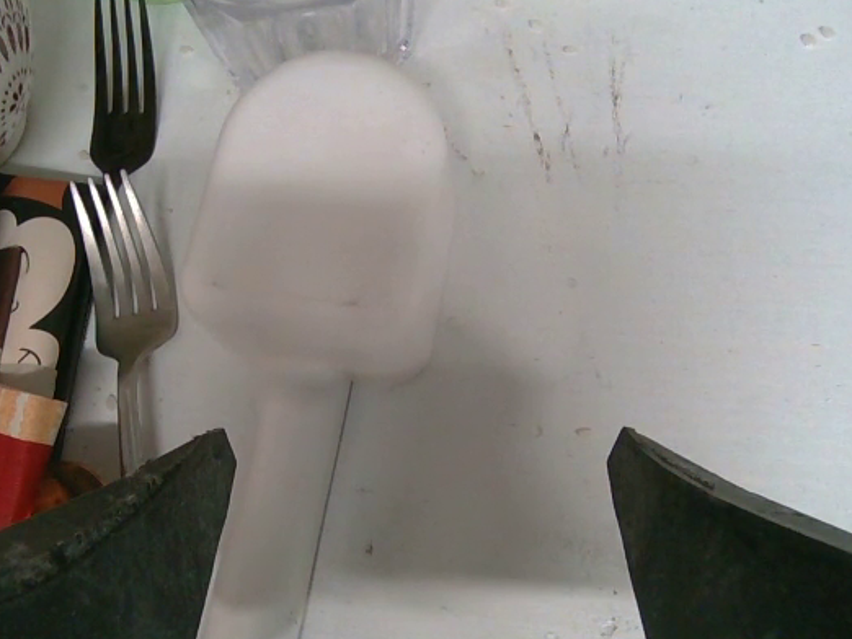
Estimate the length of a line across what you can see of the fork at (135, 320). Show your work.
Physical size ≈ 2.5 cm
Opposite edges: (97, 327), (176, 313)
Apparent size = sqrt((176 - 97)^2 + (327 - 313)^2) = 80 px
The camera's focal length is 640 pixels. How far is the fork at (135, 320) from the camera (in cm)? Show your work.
Distance = focal length * physical size / apparent size = 640 * 2.5 / 80 = 20.0 cm
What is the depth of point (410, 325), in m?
0.16
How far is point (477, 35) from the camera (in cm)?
21.5
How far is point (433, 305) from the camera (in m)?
0.17
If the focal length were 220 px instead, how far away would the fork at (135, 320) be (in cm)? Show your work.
Distance = focal length * physical size / apparent size = 220 * 2.5 / 80 = 6.9 cm
